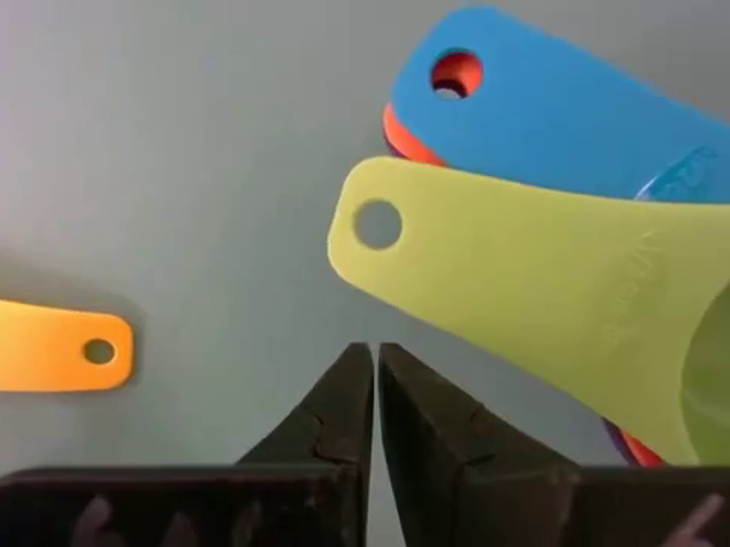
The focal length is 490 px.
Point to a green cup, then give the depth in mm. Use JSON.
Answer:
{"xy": [599, 312], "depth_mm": 91}

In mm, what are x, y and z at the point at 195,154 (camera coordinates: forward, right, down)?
(158, -56, -39)

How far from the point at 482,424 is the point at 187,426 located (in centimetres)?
13.6

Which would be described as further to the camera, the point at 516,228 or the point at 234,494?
the point at 516,228

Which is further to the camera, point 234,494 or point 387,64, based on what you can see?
point 387,64

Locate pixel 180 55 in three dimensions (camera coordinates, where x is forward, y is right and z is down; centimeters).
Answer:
(15.4, -5.9, -7.0)

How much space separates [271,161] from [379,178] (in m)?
0.069

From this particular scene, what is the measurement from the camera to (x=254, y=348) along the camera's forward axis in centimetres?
16.8

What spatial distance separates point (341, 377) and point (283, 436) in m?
0.023

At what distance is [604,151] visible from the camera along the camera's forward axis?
0.090m

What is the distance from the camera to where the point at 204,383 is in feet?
0.561

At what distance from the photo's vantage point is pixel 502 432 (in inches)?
2.65

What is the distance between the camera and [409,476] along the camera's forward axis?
78 millimetres

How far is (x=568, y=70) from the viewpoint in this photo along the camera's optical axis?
0.296 feet

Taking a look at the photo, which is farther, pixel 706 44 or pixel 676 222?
pixel 706 44

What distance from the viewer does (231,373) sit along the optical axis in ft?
0.556

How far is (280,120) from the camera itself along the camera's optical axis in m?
0.154

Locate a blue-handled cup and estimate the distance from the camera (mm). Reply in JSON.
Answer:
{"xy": [584, 114], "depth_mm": 90}

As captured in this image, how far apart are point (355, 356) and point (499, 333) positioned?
0.028m
